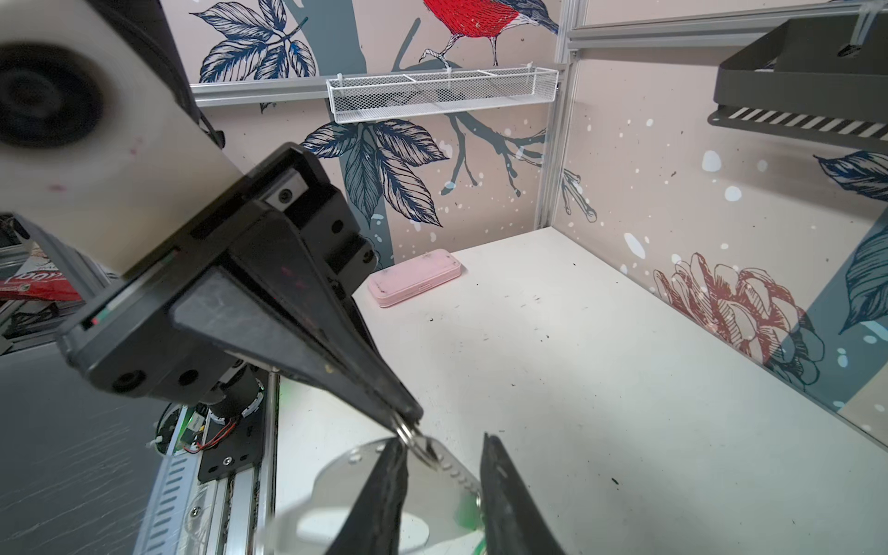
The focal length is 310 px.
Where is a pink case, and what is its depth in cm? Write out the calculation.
Location: (433, 268)
Endpoints: (371, 294), (455, 259)
Span in the image = √((455 − 371)² + (294 − 259)²) = 91 px
Real span ≈ 20.0 cm
Distance from the camera = focal length × real span / span in the image = 310 × 20.0 / 91 = 68.1 cm
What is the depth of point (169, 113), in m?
0.070
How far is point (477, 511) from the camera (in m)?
0.161
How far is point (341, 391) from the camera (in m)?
0.097
